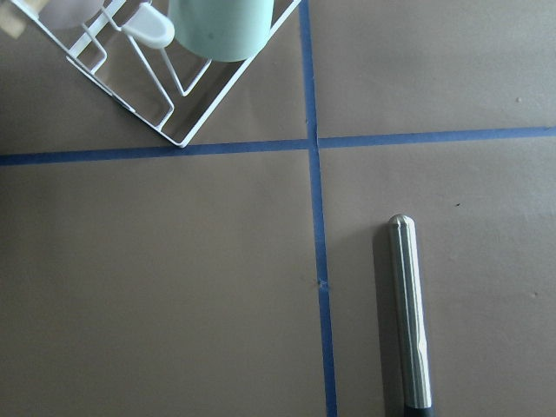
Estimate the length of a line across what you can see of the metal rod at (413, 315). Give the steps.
True size: about 2.3 cm
Endpoints: (398, 317), (423, 315)
Apparent size = sqrt((423 - 398)^2 + (317 - 315)^2) = 25 px
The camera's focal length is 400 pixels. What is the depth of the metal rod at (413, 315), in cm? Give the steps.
Depth = focal length * true size / apparent size = 400 * 2.3 / 25 = 36.8 cm
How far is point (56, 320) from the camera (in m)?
0.364
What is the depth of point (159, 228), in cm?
37.3
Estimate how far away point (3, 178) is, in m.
0.366
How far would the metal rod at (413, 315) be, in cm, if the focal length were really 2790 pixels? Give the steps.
Depth = focal length * true size / apparent size = 2790 * 2.3 / 25 = 256.7 cm
